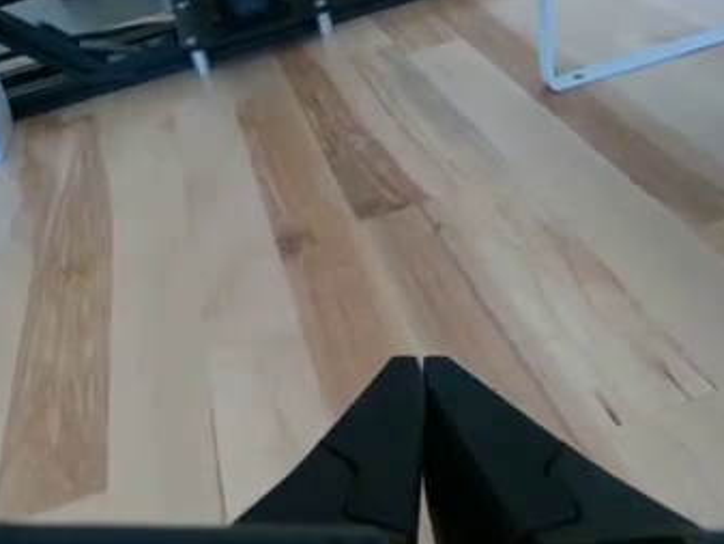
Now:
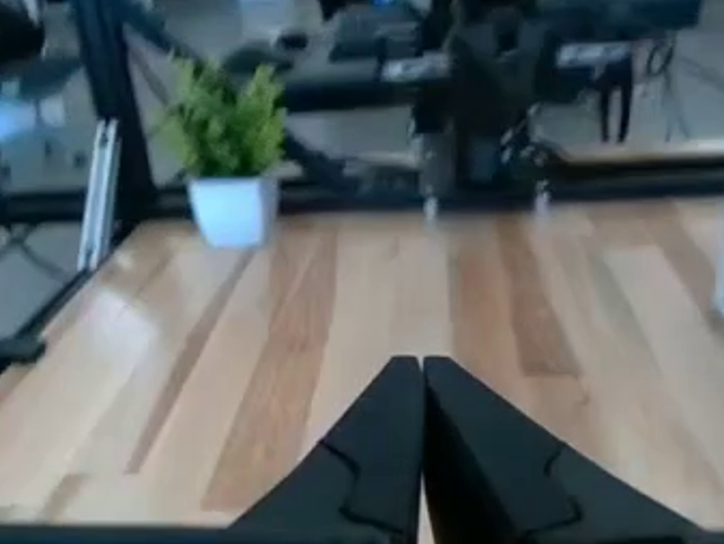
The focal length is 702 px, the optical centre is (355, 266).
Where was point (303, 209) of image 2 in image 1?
[46, 105]
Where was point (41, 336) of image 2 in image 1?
out of view
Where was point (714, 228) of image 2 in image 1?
[517, 2]
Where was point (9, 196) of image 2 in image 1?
out of view
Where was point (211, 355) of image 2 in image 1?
out of view
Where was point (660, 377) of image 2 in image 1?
[510, 175]
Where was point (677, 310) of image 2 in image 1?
[505, 98]
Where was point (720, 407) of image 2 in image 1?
[583, 188]
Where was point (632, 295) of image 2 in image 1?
[453, 96]
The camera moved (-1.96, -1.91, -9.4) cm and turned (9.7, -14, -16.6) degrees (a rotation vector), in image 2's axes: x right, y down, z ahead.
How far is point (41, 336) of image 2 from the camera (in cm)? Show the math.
In image 1: out of view, so can't triangulate
Depth ≈ 53.6 cm
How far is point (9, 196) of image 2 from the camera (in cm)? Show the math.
In image 1: out of view, so can't triangulate
Depth ≈ 77.6 cm
